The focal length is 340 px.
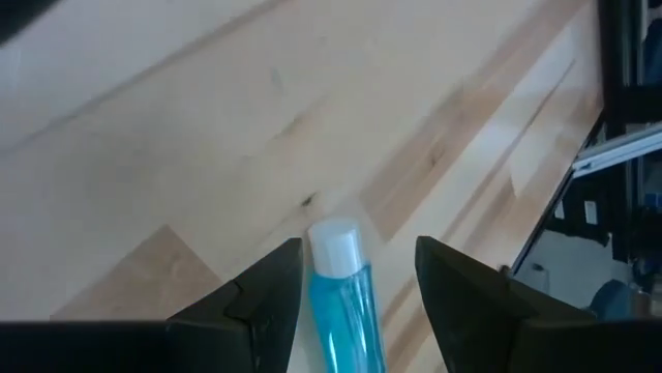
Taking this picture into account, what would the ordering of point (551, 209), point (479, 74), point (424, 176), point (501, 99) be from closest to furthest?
point (424, 176), point (479, 74), point (501, 99), point (551, 209)

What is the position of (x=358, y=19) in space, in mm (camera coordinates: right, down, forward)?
(12, -81, 158)

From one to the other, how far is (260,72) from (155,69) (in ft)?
0.124

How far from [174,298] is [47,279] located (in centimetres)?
3.9

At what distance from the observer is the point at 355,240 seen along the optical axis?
0.490 feet

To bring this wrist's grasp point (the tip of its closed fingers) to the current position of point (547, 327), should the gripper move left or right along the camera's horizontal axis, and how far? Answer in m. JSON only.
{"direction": "right", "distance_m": 0.024}

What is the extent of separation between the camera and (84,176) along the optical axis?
4.00 inches

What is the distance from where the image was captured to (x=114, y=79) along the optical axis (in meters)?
0.103

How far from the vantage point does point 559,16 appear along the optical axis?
11.67 inches

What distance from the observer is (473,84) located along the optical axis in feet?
0.741

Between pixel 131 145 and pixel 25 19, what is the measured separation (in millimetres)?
40

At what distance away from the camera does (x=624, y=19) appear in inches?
14.07

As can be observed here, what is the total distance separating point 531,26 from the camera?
0.872 ft

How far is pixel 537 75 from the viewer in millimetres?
285

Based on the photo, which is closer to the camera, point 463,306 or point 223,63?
point 463,306

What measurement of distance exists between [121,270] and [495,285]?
113 mm

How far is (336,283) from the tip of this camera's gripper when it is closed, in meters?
0.044

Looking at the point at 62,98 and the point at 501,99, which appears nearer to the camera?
the point at 62,98

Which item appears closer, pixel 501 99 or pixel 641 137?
pixel 501 99

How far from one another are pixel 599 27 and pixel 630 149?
0.137 meters

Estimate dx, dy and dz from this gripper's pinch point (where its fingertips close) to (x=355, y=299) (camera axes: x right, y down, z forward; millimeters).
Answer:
(0, 30, 40)

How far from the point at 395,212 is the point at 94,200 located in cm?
14.3

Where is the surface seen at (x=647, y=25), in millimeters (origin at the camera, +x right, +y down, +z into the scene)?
(348, -182, 370)

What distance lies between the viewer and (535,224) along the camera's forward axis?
0.327 m

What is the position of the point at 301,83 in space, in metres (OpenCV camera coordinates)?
(-0.014, -0.046, 0.144)

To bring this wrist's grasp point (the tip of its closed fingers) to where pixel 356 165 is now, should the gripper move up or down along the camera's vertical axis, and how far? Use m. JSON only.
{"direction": "up", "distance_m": 0.031}

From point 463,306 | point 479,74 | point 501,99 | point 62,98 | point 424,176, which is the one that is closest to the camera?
point 463,306
